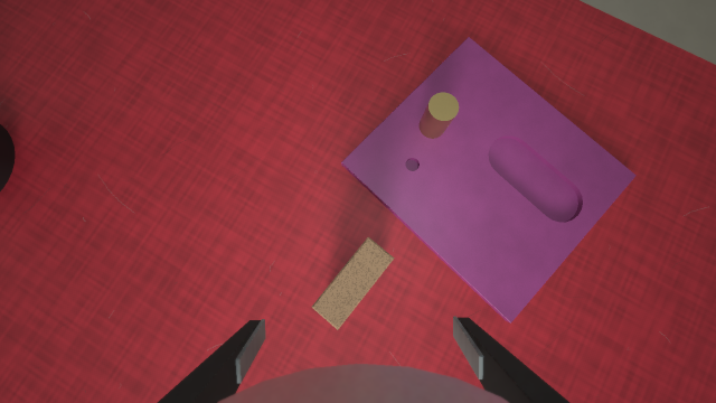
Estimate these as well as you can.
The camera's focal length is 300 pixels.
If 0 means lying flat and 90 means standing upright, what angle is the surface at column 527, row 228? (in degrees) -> 0°
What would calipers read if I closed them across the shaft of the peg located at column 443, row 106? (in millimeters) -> 23 millimeters
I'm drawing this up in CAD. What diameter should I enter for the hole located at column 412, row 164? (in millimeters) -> 12 millimeters
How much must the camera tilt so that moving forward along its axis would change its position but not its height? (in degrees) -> 81°
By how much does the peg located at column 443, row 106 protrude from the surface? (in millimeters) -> 35 millimeters
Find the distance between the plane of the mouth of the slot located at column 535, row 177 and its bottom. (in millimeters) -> 5 millimeters
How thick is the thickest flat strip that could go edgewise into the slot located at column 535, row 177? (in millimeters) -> 37 millimeters
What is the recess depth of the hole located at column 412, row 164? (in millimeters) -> 5 millimeters
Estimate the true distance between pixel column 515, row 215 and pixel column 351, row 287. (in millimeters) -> 158 millimeters
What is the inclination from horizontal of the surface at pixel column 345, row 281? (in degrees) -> 0°
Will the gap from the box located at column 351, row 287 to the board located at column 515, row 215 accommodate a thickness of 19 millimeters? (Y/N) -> Y
